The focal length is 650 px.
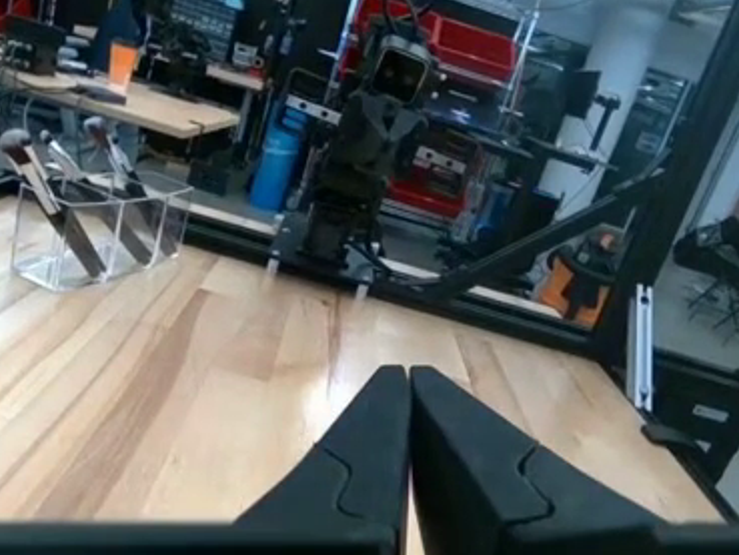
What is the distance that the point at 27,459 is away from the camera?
34.6 centimetres

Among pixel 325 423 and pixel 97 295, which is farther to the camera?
pixel 97 295

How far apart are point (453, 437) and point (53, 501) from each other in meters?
0.31

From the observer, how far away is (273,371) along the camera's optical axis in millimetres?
528

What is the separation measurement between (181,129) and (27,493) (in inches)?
66.23

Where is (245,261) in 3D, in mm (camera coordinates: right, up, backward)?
(-146, 19, -757)

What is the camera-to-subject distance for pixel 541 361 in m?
0.75

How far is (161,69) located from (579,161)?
92.60 inches

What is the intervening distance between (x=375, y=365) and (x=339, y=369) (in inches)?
1.82

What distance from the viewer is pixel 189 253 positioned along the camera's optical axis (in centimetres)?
72.9

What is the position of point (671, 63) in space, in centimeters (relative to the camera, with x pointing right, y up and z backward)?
(191.1, 135.7, -415.4)

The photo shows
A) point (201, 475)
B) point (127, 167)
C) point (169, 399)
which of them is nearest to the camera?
point (201, 475)

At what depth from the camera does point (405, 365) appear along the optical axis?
2.048ft

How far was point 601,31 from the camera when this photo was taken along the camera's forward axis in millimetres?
4196

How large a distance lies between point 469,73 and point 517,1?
24.20 inches

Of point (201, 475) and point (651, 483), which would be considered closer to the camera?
point (201, 475)

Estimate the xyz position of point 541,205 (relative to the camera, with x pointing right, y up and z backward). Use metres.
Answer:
(1.002, 0.420, -3.824)

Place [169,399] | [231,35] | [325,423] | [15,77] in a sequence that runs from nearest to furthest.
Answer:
1. [169,399]
2. [325,423]
3. [15,77]
4. [231,35]

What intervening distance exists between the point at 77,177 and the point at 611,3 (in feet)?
14.27

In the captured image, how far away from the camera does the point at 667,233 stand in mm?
753

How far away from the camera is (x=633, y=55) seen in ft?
13.68

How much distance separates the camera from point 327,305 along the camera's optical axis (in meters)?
0.70

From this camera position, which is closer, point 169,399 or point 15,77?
point 169,399
